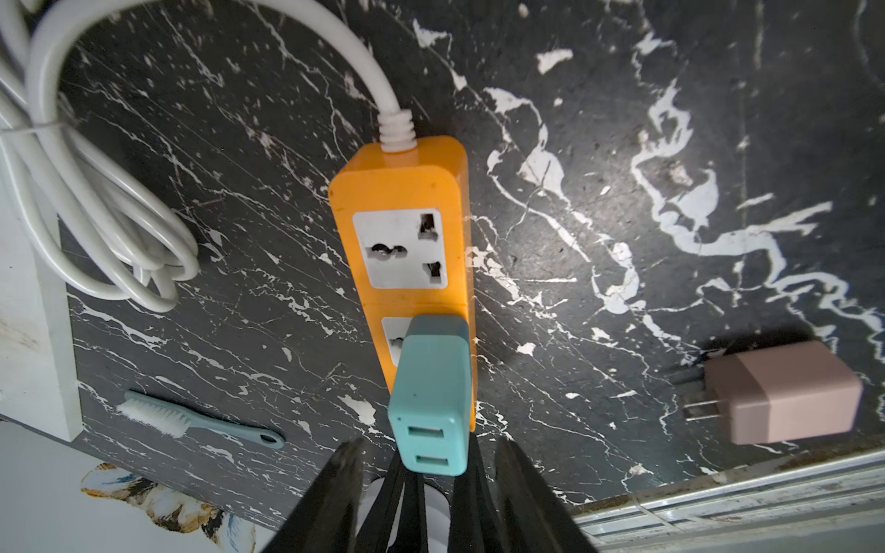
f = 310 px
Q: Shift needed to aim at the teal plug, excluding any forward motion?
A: Move 0.0 inches left and 0.3 inches up to align with the teal plug.
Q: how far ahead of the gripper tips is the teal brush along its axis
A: 5.8 inches from the fingertips.
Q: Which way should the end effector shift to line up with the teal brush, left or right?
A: Left, no doubt.
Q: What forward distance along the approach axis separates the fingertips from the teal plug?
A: About 0.4 inches.
